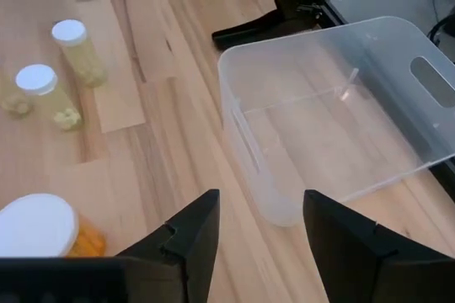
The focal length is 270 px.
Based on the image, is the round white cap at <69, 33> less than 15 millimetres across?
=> no
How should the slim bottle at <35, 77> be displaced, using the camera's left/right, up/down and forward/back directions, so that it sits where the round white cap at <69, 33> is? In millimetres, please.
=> 10 right, 45 up, 25 forward
